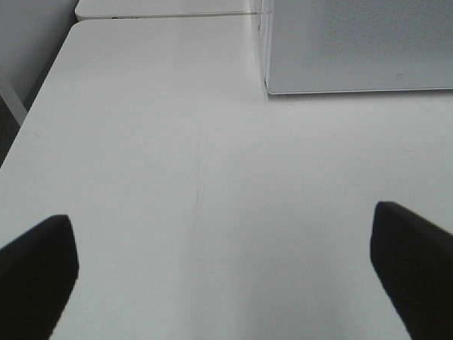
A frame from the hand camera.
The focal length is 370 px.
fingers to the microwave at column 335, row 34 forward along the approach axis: 36.6 cm
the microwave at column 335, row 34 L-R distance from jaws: Right 13.8 cm
